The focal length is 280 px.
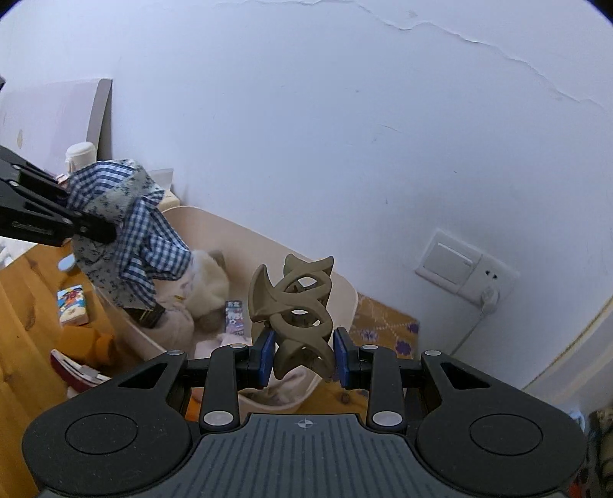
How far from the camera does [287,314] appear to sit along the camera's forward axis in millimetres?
137

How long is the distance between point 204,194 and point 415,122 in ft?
1.318

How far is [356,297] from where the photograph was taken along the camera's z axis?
0.324 meters

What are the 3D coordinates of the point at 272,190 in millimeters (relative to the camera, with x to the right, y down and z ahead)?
(-46, -140, 474)

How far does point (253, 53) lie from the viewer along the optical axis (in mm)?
352

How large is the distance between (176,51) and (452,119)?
48.5 centimetres

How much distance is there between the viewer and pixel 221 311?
1.276 ft

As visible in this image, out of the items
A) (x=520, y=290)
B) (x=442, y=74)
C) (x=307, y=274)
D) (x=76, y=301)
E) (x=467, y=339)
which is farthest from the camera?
(x=467, y=339)

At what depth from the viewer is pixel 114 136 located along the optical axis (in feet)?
1.831

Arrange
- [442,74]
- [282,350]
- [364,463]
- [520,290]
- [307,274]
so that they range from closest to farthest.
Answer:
[364,463] < [282,350] < [307,274] < [442,74] < [520,290]

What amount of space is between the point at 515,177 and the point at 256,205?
16.48 inches

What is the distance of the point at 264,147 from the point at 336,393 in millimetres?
381

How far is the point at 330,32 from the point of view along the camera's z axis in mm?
298

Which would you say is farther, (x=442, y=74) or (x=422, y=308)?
(x=422, y=308)

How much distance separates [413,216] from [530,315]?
0.915ft

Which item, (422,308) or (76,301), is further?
(422,308)

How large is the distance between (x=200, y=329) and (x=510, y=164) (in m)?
0.473

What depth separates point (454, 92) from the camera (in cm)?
28.2

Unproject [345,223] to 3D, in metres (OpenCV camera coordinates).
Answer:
(0.069, -0.081, 0.453)

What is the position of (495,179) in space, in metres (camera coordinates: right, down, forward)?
(0.263, -0.129, 0.317)

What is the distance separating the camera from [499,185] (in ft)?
1.045

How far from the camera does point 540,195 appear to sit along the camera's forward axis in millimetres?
294
